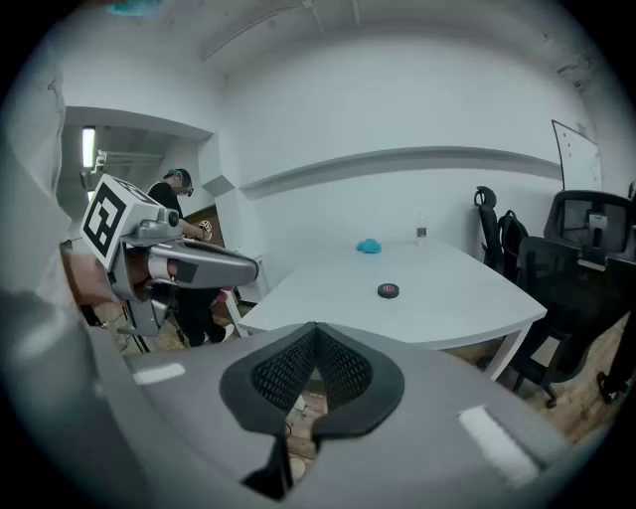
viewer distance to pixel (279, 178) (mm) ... 1413
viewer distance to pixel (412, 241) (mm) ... 1041
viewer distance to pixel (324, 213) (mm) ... 1376
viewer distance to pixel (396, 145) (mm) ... 938
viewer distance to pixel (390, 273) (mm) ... 630
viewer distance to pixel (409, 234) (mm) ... 1195
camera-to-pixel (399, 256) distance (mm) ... 794
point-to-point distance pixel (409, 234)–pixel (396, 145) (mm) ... 739
